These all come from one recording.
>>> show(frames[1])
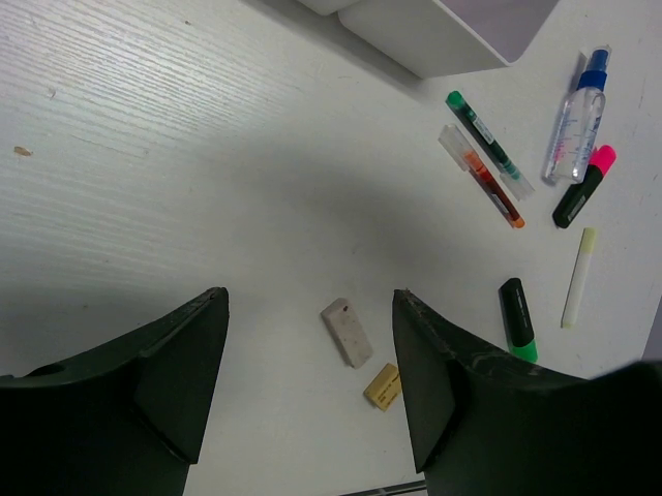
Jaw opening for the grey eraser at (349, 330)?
23 mm, roughly.
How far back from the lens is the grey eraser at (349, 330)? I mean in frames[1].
About 293 mm.
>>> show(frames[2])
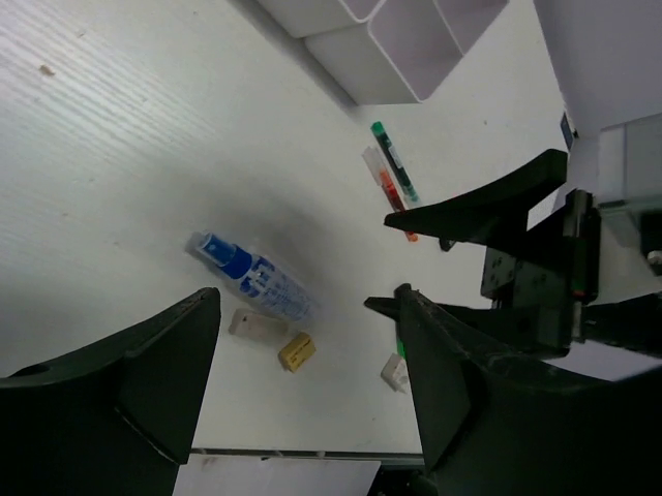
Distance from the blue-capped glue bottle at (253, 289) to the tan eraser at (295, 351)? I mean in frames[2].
They're about 94 mm apart.
